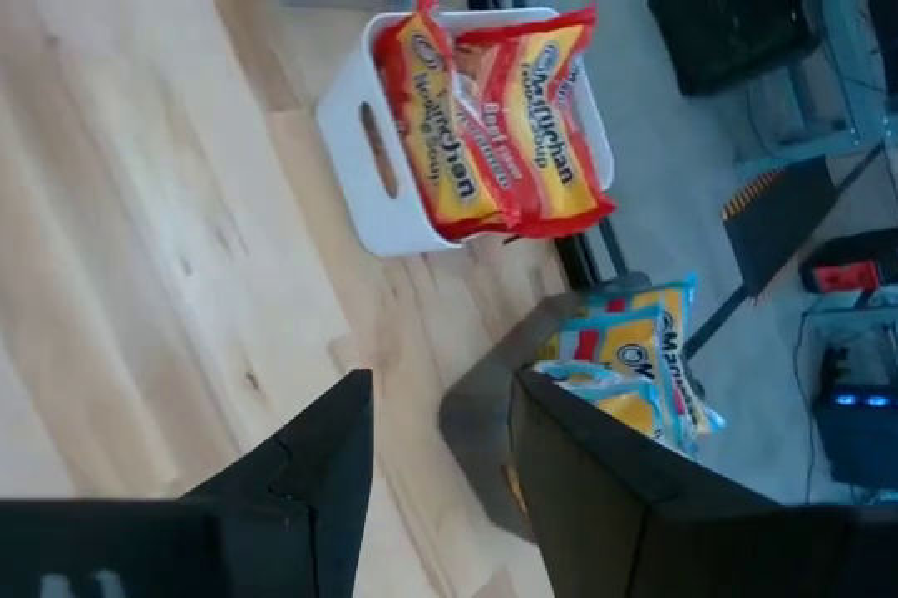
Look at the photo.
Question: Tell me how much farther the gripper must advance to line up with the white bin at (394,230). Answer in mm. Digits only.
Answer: 232

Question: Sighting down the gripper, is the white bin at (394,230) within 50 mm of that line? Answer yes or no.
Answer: yes

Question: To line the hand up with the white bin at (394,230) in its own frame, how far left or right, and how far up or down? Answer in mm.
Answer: 9 left and 20 down

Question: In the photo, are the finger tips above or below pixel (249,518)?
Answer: above

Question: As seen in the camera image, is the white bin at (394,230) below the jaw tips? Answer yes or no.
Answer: no

